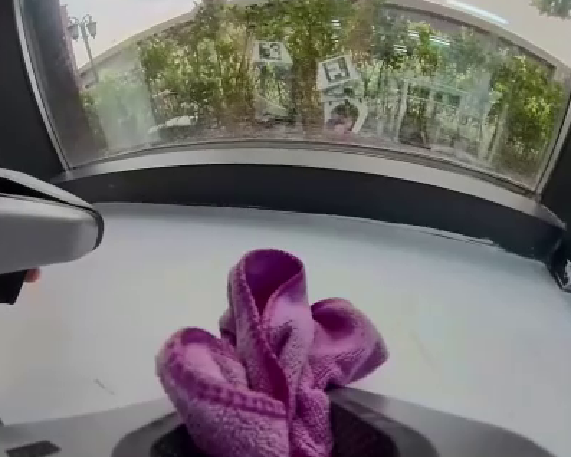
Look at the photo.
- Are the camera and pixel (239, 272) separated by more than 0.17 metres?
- No
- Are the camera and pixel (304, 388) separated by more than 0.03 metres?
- Yes
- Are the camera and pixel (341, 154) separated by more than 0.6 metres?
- No
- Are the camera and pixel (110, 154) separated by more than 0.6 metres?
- No
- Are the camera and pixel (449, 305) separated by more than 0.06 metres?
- Yes
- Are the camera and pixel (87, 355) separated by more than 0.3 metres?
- No
